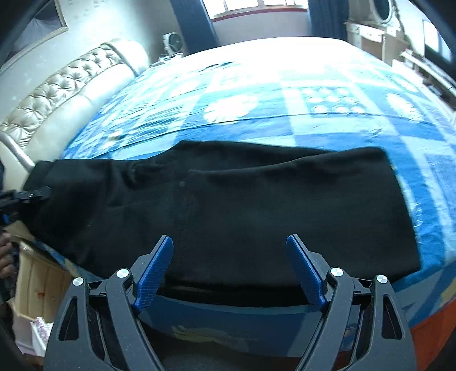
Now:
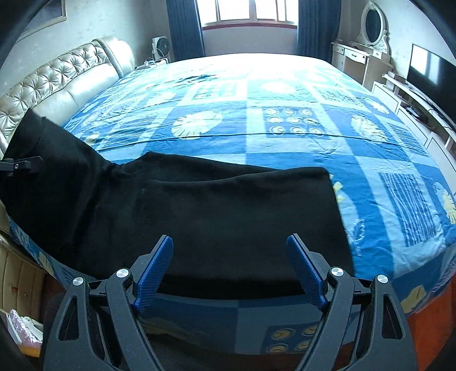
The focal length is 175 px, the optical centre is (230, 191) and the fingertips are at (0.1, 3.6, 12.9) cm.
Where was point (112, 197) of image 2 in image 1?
[141, 194]
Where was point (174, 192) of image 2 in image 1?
[219, 182]
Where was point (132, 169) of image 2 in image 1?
[164, 161]
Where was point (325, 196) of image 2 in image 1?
[387, 179]
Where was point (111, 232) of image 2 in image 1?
[143, 232]
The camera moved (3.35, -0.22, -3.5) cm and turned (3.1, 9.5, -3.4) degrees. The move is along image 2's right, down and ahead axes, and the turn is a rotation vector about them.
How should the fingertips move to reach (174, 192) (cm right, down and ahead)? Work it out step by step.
Same point in image 1: (219, 182)
Lens distortion: too large to triangulate
Depth: about 24.1 cm
Right of the camera: about -8.0 cm
Down from the camera: about 0.1 cm
From the fingertips = (right, down, depth) - fingertips = (-8.0, 0.1, 24.1) - (0.1, 3.6, 12.9) = (-8.1, -3.5, 11.2) cm
Would the fingertips close on that exact spot? no
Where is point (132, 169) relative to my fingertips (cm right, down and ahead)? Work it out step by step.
Same point in image 1: (164, 161)
Lens distortion: too large to triangulate
Depth: about 29.1 cm
Right of the camera: about -18.3 cm
Down from the camera: about -4.0 cm
From the fingertips = (right, down, depth) - fingertips = (-18.3, -4.0, 29.1) - (0.1, 3.6, 12.9) = (-18.4, -7.6, 16.2) cm
Would the fingertips close on that exact spot? no
